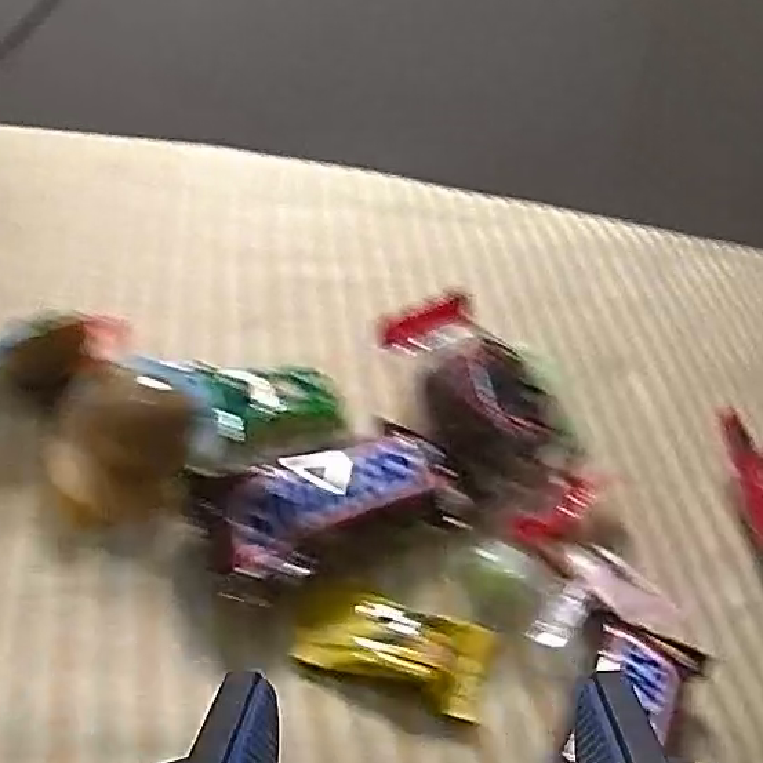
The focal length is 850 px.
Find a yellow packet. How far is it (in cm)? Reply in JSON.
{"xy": [396, 650], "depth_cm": 19.8}
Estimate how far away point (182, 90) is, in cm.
62.0
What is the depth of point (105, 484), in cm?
19.8
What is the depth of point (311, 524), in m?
0.202
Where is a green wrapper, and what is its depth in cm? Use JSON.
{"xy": [265, 398], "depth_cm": 23.8}
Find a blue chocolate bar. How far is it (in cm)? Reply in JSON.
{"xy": [327, 491], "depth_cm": 20.9}
